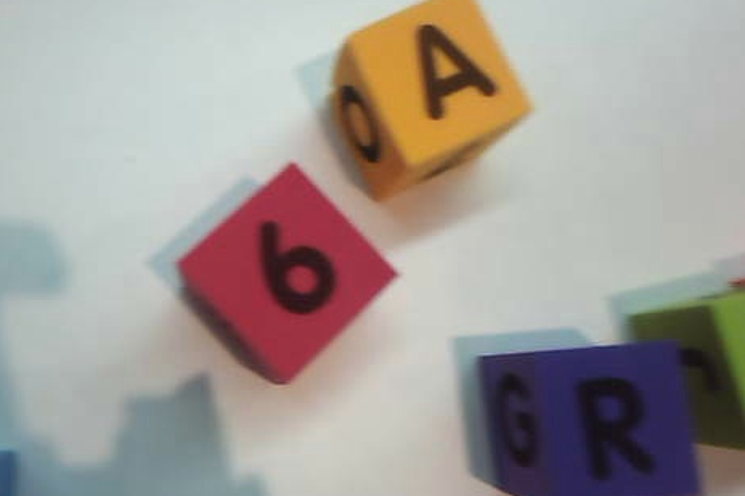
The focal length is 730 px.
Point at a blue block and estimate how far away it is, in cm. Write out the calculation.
Location: (590, 422)
Endpoints: (491, 437), (689, 414)
Apparent size = √((689 − 491)² + (437 − 414)²) = 199 px
Physical size ≈ 6.7 cm
Distance = focal length × physical size ÷ apparent size = 730 × 6.7 ÷ 199 = 24.6 cm
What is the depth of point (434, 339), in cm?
28.2
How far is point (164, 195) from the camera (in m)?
0.275
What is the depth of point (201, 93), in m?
0.283
